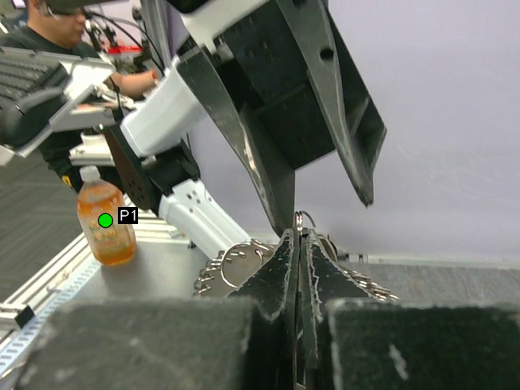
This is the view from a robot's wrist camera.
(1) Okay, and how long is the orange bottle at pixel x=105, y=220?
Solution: roughly 20.6 centimeters
